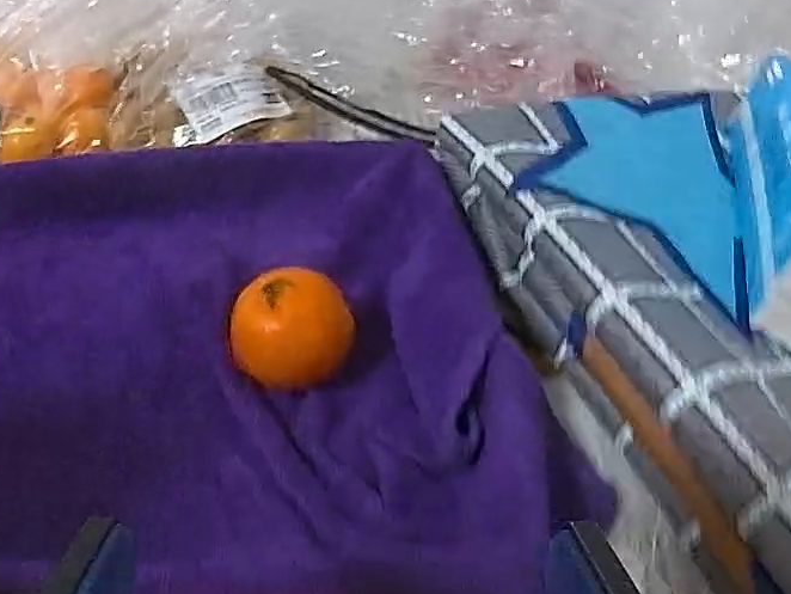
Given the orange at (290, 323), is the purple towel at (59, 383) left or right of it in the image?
left

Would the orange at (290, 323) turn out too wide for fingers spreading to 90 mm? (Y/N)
N.

